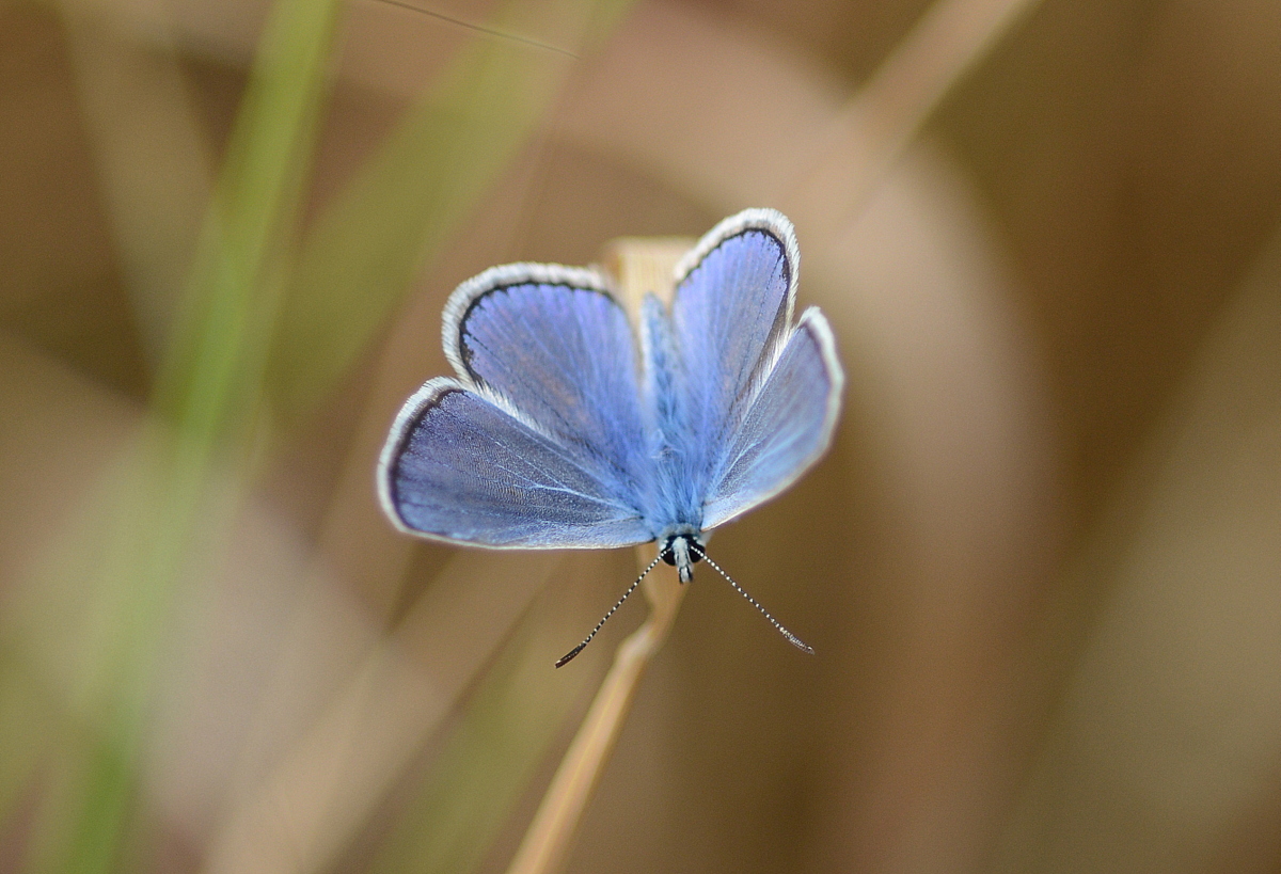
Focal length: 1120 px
Not the length, the width: how wide is the blue butterfly (mm)? A rough figure will do.
The blue butterfly is approximately 26 mm in width.
What's the range from the camera to the blue butterfly (mm)? A rough figure will do.
The blue butterfly appears at a camera distance of 66 mm.
